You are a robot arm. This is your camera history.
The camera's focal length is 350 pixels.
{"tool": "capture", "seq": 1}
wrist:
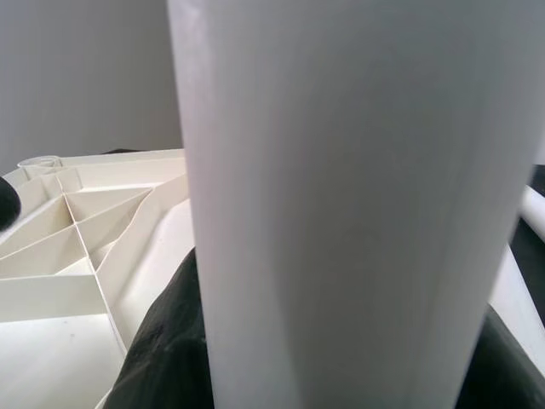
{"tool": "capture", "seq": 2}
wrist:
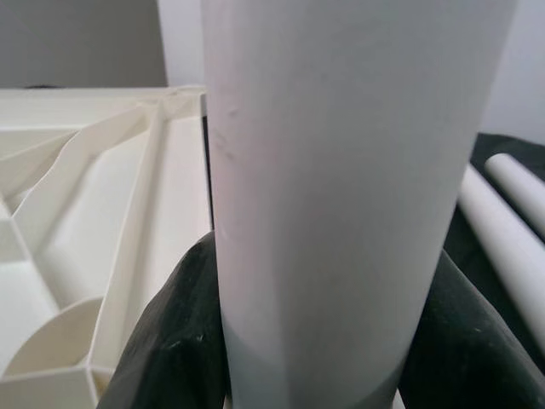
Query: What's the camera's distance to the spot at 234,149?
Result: 0.054 metres
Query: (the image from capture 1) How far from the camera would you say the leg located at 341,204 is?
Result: 0.047 metres
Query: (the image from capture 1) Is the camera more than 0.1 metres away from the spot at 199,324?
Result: no
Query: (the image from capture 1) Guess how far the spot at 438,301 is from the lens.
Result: 0.054 metres
